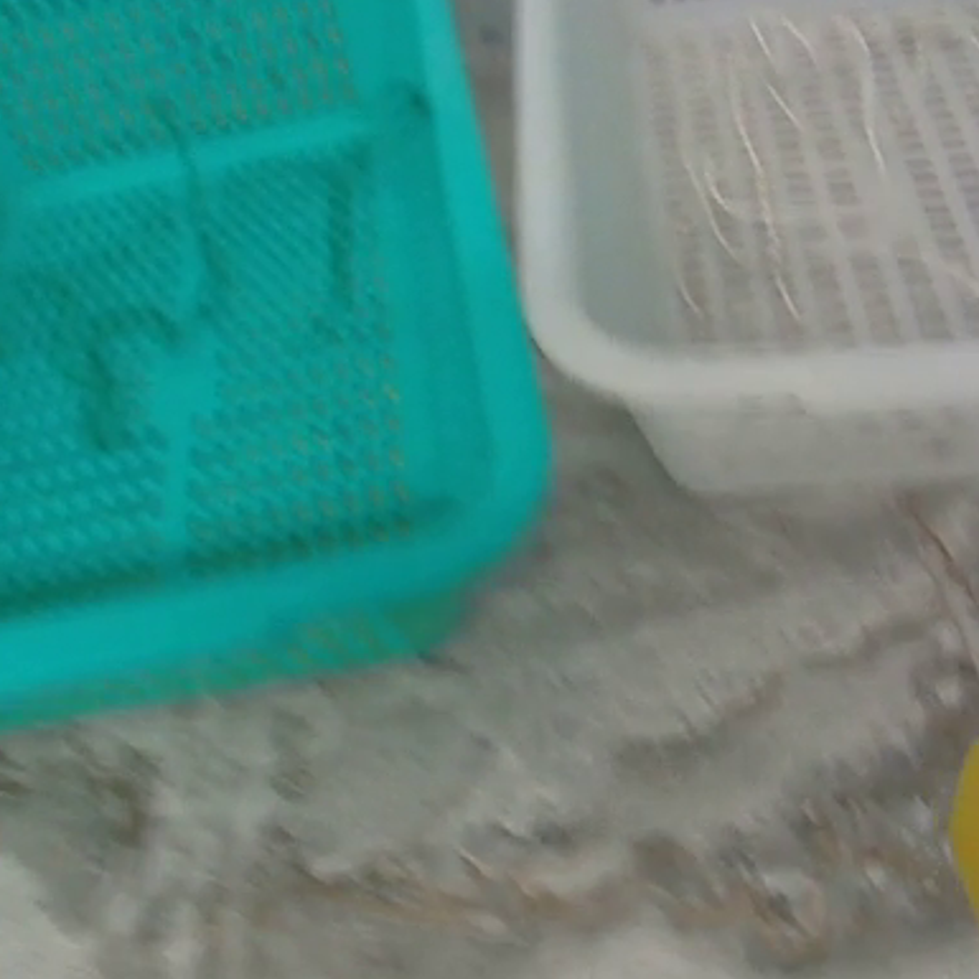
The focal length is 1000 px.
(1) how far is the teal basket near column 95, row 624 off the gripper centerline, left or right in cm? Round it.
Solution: Left by 8 centimeters.
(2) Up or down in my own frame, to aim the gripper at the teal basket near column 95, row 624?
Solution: Down.
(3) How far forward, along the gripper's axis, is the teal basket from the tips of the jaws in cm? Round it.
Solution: Around 10 centimeters.
